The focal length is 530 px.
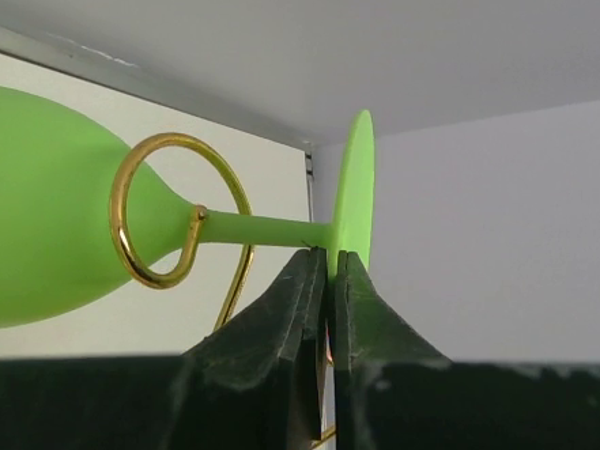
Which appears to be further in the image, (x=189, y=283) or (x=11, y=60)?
(x=189, y=283)

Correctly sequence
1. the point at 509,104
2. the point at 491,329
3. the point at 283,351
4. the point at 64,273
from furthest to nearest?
1. the point at 491,329
2. the point at 509,104
3. the point at 64,273
4. the point at 283,351

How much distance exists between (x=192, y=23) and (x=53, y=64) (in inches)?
5.37

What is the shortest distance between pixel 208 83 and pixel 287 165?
25.0cm

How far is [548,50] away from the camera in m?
0.586

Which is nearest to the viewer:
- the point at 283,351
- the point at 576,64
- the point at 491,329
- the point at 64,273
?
the point at 283,351

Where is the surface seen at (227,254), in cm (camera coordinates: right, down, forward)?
(-9.4, 3.9, 72.2)

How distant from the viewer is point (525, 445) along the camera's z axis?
0.098 feet

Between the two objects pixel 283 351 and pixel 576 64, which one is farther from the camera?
pixel 576 64

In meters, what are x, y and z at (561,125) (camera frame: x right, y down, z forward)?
(0.415, -0.157, 0.801)

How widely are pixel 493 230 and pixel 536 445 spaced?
2.881ft

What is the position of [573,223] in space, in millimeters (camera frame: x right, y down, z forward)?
(428, -1, 795)

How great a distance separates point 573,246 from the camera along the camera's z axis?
79.5cm

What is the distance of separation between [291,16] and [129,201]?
1.252 ft

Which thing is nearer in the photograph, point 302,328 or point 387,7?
point 302,328

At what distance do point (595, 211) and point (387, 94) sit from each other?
1.235 feet

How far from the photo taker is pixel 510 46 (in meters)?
0.570

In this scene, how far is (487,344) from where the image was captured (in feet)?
2.798

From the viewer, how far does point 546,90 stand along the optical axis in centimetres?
72.0

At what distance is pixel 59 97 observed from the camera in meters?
0.519

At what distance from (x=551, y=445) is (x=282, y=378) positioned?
1.57 inches

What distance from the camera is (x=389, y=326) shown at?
0.089 metres

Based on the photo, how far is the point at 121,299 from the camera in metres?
0.564
